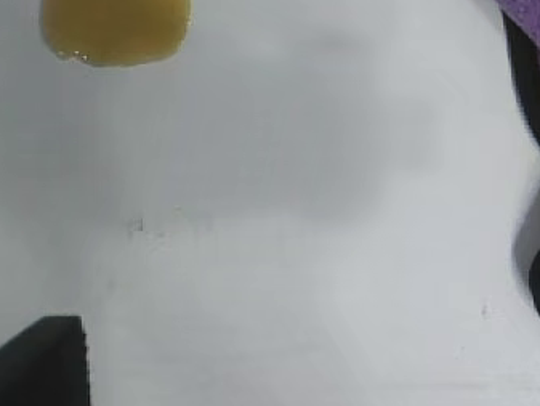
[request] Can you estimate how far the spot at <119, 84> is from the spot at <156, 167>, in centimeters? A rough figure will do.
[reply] 3
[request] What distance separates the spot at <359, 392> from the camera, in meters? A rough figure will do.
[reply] 0.27
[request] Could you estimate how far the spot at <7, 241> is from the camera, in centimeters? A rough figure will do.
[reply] 30
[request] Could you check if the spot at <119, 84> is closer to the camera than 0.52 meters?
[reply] Yes.
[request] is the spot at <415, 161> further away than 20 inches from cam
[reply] No.
